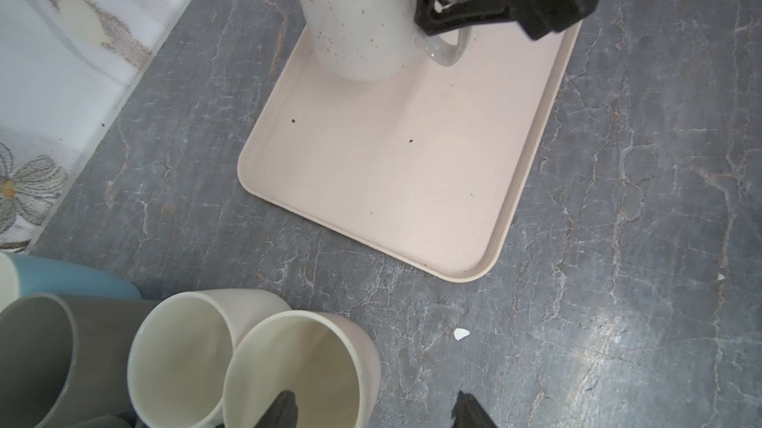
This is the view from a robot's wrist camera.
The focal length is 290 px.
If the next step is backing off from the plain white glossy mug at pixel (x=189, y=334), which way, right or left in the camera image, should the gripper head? right
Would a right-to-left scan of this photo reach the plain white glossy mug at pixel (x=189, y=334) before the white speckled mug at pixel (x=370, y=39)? no
